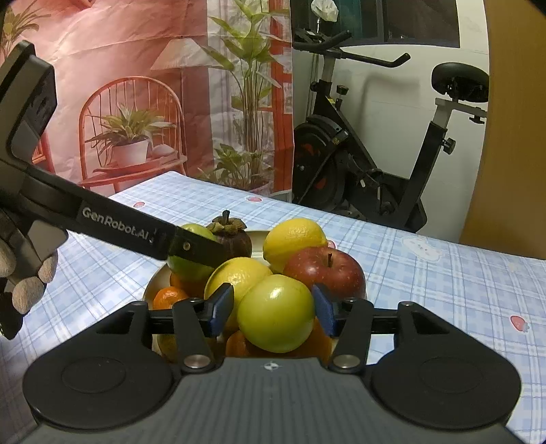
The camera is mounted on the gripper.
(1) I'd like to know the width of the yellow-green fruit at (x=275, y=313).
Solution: around 4.1 centimeters
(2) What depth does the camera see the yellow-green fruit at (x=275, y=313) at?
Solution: around 12.0 centimeters
